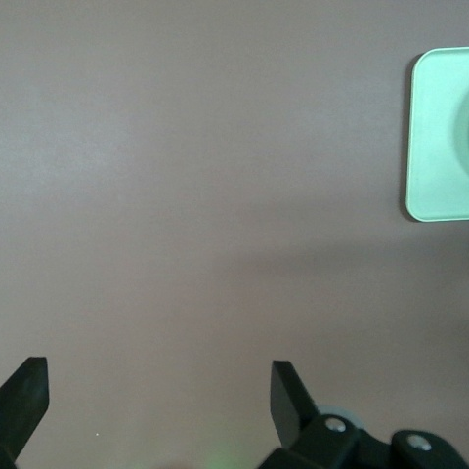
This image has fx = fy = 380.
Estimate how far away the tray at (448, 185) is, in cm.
59.1
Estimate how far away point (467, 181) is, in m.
0.61
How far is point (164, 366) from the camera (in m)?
0.66
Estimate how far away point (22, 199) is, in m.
0.61
